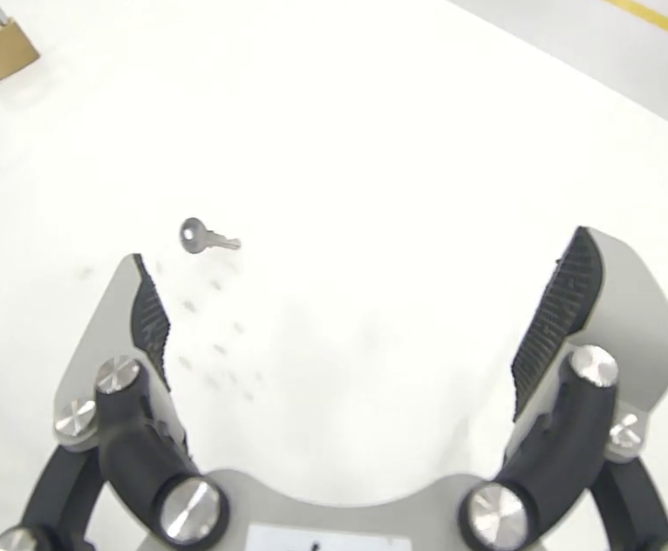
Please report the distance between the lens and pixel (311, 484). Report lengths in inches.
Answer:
about 7.7 in
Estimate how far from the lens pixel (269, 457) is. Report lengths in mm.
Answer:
about 200 mm
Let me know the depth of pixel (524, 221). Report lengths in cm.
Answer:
about 24.8 cm
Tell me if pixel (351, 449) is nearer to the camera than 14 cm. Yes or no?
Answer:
no
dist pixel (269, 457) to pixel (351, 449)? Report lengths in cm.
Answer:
about 3.8 cm
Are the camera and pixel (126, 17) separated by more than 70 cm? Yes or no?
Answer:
no
